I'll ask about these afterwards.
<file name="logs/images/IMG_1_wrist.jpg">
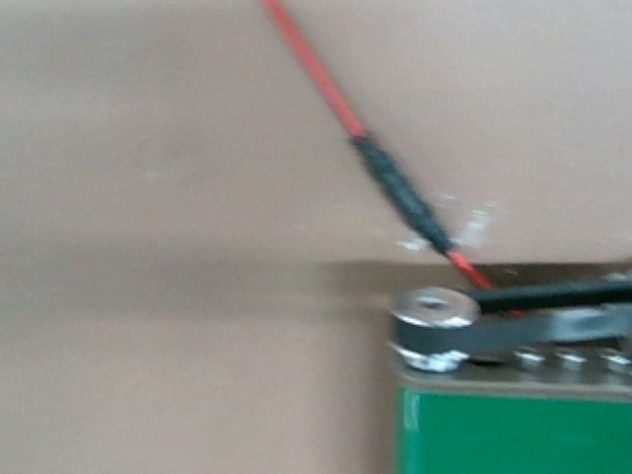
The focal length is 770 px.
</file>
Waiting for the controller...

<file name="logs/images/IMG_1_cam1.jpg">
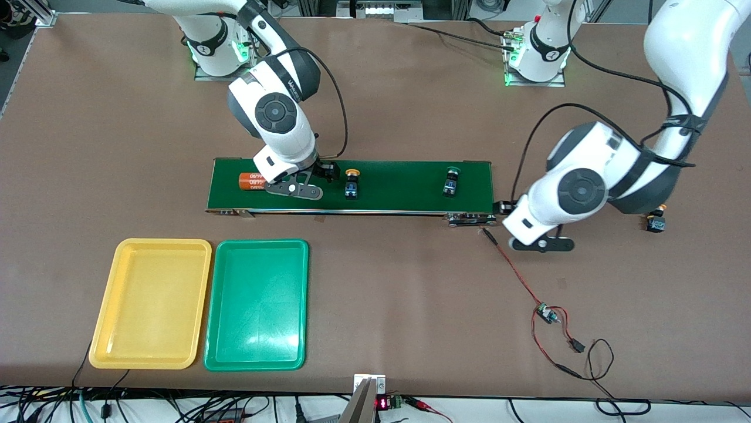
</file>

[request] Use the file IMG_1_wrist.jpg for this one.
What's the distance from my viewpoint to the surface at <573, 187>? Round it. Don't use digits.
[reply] Thirty centimetres
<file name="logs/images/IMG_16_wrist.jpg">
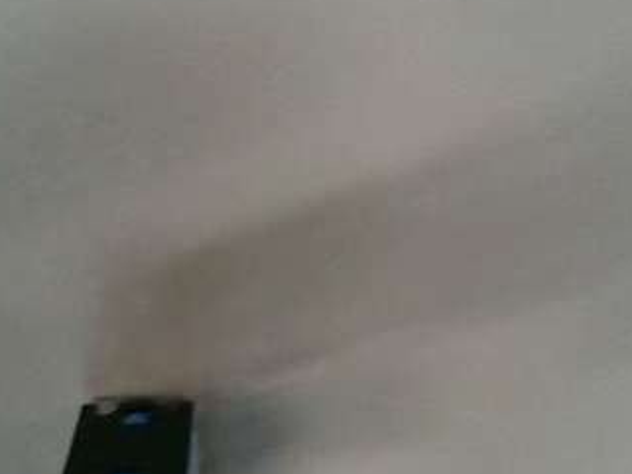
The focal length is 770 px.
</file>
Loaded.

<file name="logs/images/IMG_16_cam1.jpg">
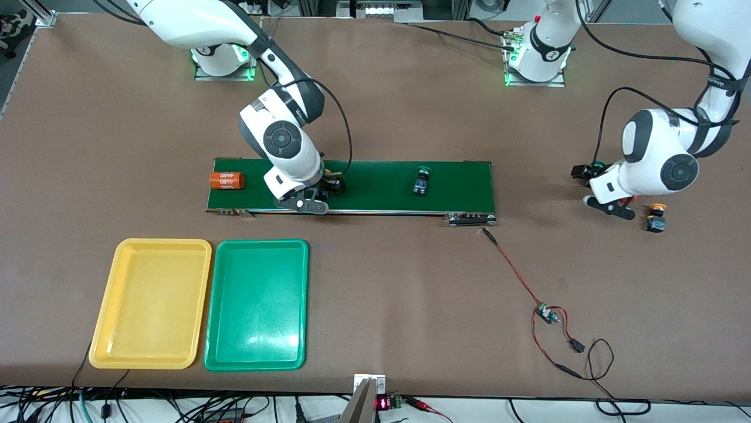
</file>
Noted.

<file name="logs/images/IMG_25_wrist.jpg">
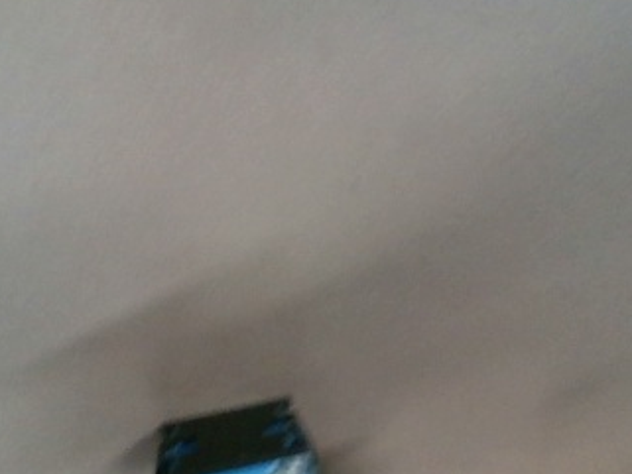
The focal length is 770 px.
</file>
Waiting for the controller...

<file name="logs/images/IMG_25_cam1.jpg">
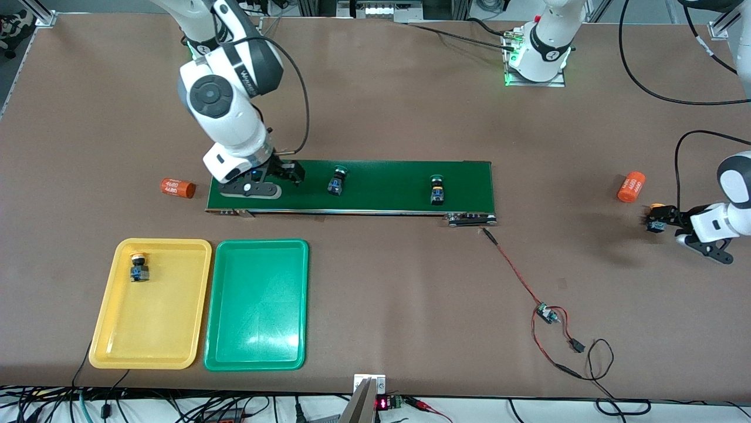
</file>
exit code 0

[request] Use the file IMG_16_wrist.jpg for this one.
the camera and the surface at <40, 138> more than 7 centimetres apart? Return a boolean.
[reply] True
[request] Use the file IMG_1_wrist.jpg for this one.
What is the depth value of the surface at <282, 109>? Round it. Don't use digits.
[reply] Thirty centimetres
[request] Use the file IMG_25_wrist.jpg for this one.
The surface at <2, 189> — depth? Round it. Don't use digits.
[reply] Sixteen centimetres
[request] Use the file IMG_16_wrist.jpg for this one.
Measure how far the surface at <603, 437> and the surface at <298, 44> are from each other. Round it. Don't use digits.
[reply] Fourteen centimetres
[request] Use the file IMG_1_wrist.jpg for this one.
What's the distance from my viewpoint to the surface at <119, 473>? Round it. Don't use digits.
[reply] Thirty-seven centimetres
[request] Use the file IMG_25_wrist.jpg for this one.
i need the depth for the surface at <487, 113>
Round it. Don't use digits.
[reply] Eighteen centimetres
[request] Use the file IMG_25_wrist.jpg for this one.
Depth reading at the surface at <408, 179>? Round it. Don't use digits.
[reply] Eighteen centimetres
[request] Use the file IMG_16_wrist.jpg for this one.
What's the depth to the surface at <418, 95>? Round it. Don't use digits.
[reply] Seventeen centimetres
